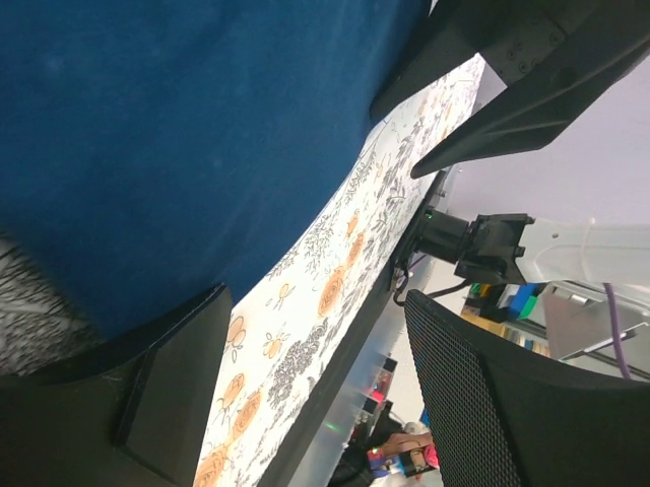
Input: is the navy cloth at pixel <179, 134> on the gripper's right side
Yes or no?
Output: no
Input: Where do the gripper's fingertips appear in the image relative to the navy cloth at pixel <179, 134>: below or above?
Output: below
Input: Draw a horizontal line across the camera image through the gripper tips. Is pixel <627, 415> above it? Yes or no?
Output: no
